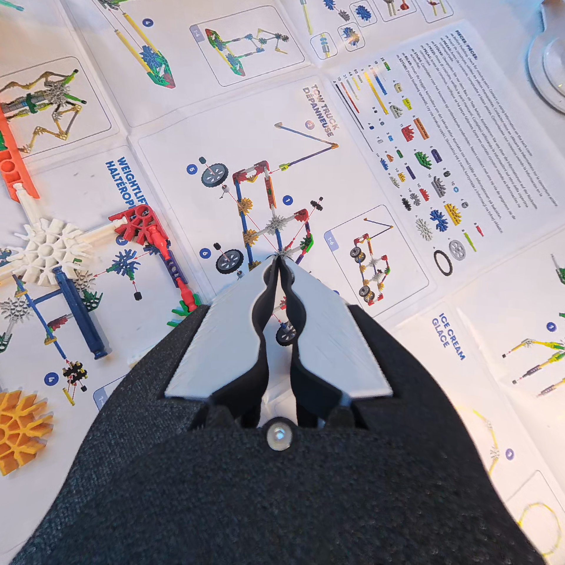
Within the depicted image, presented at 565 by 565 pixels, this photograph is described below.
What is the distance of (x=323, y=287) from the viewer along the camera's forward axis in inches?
4.18

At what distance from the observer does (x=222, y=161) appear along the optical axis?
0.157 m

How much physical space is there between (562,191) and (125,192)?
325mm

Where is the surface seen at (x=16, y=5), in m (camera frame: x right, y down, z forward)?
(-0.170, -0.177, 0.151)

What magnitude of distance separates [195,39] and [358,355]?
22.9 centimetres

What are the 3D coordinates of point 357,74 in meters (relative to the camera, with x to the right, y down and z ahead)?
(0.057, -0.159, 0.181)

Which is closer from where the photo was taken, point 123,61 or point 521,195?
point 123,61

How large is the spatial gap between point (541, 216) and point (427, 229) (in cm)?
9.9

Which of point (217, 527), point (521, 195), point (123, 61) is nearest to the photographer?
point (217, 527)

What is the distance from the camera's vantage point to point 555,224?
185mm

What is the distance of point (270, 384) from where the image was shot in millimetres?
143

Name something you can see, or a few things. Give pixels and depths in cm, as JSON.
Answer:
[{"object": "sheet", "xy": [214, 128], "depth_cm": 16.0}, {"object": "white connector", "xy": [46, 250], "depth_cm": 13.2}]

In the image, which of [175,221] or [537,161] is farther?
[537,161]

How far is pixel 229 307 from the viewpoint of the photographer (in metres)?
0.094

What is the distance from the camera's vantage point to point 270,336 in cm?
14.7

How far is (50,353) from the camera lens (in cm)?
12.9

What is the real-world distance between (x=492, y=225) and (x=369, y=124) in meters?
0.120

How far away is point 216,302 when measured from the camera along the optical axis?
0.316ft
